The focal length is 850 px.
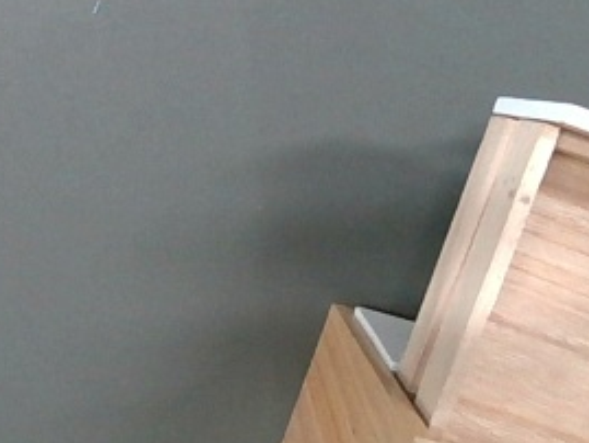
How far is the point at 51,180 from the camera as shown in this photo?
1.810 ft

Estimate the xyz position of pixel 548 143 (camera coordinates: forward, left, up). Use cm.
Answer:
(40.4, -11.2, 3.5)

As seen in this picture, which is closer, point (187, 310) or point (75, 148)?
point (75, 148)

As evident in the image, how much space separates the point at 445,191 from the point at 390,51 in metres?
0.10

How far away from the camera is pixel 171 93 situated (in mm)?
551

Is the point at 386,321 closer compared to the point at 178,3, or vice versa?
the point at 178,3

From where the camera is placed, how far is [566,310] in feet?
1.55

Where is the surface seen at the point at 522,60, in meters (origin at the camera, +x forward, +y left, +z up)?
(0.579, -0.144, 0.104)

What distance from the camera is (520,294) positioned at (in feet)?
1.54

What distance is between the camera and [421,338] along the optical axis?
467 mm

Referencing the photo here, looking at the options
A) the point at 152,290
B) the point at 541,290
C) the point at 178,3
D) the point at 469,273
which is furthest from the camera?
the point at 152,290

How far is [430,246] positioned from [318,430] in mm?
148

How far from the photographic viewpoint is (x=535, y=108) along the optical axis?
414 mm

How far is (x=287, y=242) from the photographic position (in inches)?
23.00

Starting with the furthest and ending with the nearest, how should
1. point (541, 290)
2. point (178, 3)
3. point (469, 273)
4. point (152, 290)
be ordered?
point (152, 290)
point (178, 3)
point (541, 290)
point (469, 273)

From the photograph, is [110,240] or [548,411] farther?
[110,240]

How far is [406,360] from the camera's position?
0.48 metres

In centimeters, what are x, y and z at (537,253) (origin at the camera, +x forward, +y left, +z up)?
(46.7, -12.4, -1.6)

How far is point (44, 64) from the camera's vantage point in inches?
21.03

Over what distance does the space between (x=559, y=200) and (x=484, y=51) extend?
14.8cm

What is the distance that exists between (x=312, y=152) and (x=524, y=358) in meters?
0.19

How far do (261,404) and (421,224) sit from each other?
0.17m

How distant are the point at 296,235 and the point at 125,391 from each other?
0.535ft
